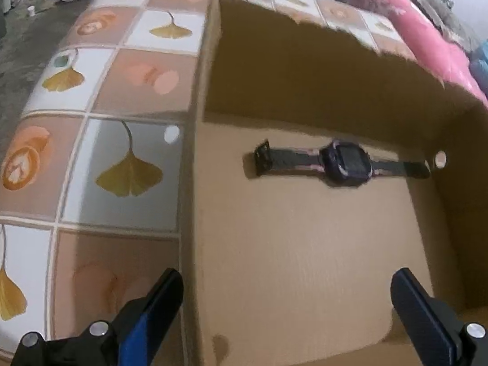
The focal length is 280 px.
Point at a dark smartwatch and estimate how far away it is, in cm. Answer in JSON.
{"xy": [345, 163], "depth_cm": 24.2}
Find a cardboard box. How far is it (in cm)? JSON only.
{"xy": [305, 351], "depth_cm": 17.7}
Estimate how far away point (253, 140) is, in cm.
23.3
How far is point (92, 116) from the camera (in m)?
0.184
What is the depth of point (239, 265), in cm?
18.6
